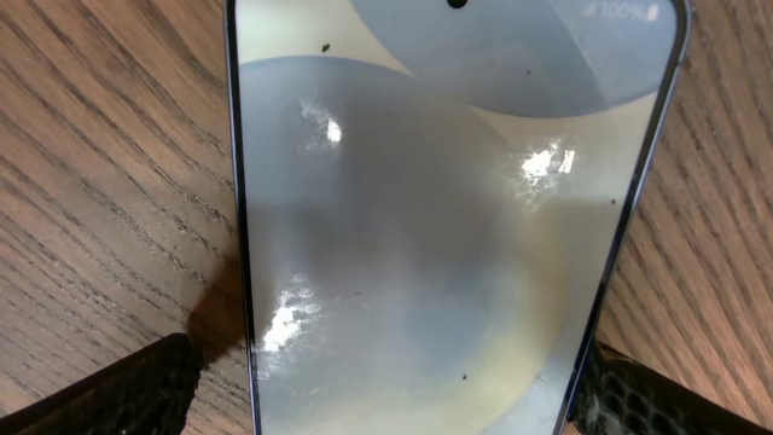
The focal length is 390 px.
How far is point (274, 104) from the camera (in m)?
0.075
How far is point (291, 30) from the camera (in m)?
0.070
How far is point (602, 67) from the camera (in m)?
0.069
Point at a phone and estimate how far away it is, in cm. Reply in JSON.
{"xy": [447, 121], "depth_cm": 7.4}
